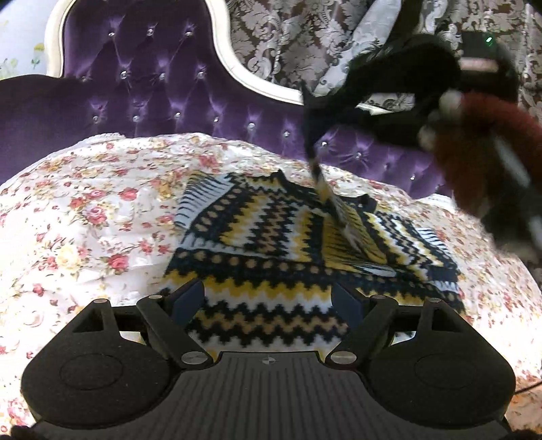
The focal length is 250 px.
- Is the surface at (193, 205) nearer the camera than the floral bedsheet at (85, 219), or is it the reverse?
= floral bedsheet at (85, 219)
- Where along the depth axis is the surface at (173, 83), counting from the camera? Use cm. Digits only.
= 50.7
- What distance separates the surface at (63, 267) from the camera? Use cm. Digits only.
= 16.5
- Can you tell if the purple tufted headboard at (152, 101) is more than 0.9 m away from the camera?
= No
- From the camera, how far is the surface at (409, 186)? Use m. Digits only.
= 0.618
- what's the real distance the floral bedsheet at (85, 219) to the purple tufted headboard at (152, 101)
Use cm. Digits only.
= 43.0
